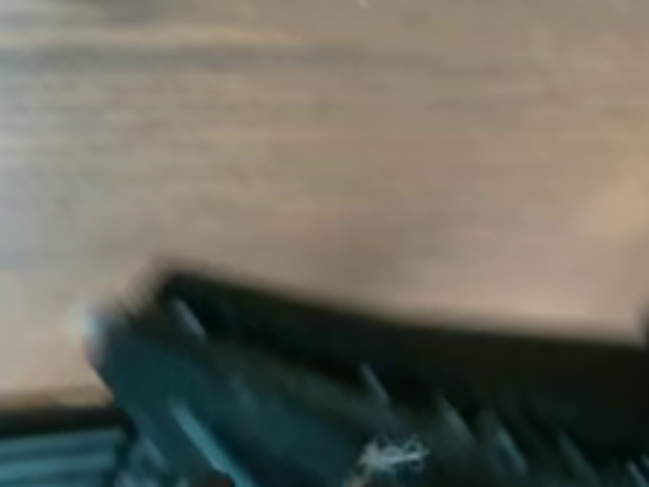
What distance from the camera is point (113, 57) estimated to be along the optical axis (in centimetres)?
34.0

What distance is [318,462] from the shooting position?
13.1 cm

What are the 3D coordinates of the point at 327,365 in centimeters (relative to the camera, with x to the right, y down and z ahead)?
(0.0, 1.7, 13.8)

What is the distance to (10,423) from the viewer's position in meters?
0.435

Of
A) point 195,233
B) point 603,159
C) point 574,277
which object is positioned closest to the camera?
point 195,233

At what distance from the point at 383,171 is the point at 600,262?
226mm

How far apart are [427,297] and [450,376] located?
1.338 ft

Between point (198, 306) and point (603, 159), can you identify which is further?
point (603, 159)

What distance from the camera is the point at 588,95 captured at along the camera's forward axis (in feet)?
1.613

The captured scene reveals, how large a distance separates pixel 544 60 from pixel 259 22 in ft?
0.531

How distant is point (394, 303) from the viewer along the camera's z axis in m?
0.532

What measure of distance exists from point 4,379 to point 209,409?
318 mm

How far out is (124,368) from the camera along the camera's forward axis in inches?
5.33

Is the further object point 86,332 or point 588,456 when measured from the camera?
point 86,332

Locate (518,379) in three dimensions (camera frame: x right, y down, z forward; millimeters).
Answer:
(28, 20, 143)

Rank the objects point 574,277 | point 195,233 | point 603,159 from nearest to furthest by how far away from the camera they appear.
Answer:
1. point 195,233
2. point 603,159
3. point 574,277

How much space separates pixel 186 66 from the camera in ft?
1.175

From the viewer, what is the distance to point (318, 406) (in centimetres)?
13.2

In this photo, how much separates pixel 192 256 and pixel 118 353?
0.976 feet

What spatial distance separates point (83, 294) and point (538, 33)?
239mm

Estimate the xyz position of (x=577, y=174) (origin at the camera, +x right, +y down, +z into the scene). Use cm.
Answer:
(14.2, -3.9, 53.7)

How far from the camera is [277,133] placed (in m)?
0.405

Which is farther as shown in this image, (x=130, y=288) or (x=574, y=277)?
(x=574, y=277)
